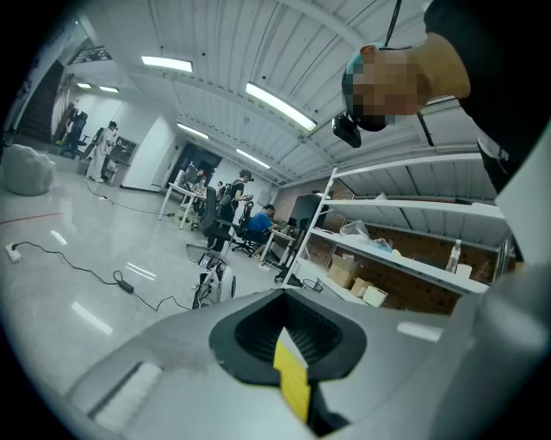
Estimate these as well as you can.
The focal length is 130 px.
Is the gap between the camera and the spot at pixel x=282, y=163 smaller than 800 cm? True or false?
True
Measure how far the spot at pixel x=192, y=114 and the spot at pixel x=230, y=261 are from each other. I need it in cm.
~422.9 cm
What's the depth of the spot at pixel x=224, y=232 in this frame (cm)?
It's 167.8 cm away.
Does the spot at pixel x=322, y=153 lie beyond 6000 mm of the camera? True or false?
False
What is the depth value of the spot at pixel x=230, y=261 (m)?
I'd estimate 1.894 m.
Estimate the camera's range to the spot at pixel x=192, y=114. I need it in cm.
I'd say 270.3 cm.
